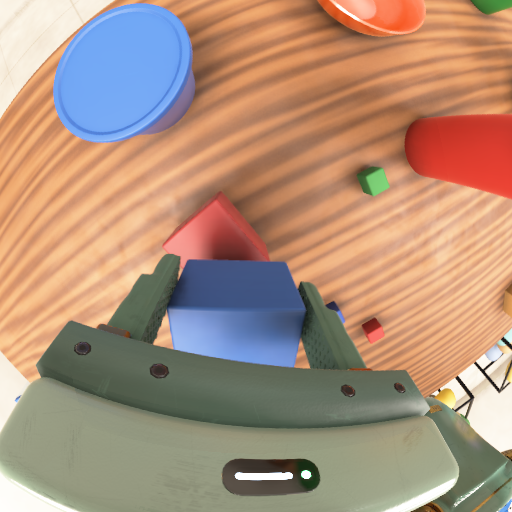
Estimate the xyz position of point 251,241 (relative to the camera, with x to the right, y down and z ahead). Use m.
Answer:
(-0.004, -0.011, 0.197)

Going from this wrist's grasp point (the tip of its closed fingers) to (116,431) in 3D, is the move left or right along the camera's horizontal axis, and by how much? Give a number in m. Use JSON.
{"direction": "left", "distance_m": 0.016}

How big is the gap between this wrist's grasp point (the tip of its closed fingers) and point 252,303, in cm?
3.0

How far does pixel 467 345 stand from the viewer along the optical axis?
35.9 centimetres

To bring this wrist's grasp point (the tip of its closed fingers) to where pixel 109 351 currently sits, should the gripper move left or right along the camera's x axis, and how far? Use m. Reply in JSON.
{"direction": "left", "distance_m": 0.026}

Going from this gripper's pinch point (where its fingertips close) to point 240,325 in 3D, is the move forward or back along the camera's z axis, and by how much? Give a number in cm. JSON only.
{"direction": "back", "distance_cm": 2.9}

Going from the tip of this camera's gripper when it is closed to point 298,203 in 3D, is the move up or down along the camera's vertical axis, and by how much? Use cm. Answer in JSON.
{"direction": "up", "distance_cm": 6.7}

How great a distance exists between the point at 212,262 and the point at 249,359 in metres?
0.069

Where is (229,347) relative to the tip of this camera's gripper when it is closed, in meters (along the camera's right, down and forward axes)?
(-0.004, 0.033, -0.024)

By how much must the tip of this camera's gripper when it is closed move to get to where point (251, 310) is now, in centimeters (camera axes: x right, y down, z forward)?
(0.8, 1.0, -3.2)

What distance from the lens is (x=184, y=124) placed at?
201 millimetres

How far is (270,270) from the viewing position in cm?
16.1

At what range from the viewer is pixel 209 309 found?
11.8 centimetres

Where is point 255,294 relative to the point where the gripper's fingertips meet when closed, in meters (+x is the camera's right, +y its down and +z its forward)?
(0.010, 0.004, -0.019)

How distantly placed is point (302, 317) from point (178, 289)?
6.7cm

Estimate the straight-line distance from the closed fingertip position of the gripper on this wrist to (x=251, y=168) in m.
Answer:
0.120

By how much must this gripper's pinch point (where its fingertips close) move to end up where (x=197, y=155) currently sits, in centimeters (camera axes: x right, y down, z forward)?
(-4.3, -10.8, 6.2)

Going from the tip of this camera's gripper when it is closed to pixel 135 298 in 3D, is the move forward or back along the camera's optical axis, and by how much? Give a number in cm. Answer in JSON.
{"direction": "back", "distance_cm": 5.8}

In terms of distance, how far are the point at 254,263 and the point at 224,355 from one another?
65 millimetres

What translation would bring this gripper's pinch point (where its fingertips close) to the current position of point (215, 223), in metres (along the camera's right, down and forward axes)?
(-0.020, -0.041, 0.037)
